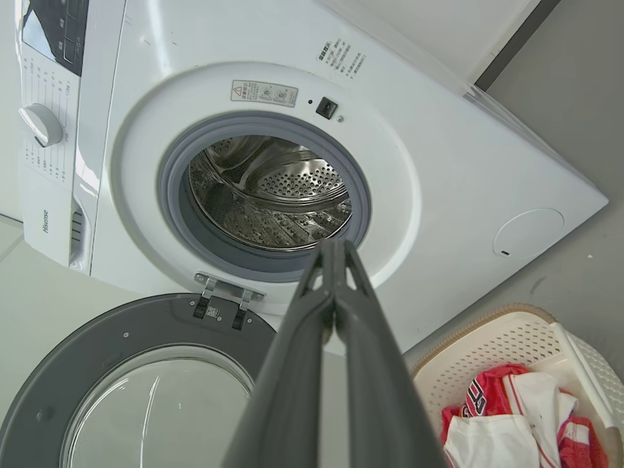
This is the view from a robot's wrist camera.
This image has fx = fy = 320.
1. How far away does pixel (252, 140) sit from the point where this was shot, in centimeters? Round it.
It's 85 centimeters away.
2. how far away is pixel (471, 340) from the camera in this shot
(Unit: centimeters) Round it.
Roughly 50 centimeters.
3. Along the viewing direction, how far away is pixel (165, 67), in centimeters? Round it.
I'd say 38 centimeters.
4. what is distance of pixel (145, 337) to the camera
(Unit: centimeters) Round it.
55 centimeters or so.
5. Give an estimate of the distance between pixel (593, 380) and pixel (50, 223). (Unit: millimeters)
The distance is about 807 millimeters.
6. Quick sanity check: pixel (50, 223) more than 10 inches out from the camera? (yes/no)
Yes
